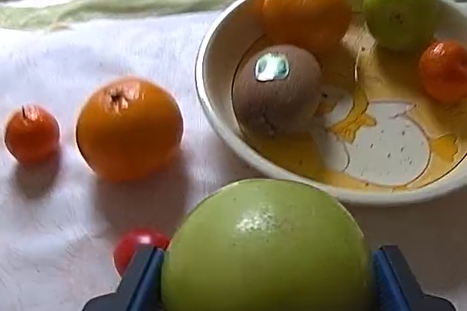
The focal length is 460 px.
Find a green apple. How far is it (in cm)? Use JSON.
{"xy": [267, 278], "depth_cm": 9.4}
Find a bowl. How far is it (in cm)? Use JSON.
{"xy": [380, 143], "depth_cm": 26.6}
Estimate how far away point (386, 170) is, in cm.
25.4
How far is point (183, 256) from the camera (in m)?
0.103
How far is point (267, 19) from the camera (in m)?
0.296
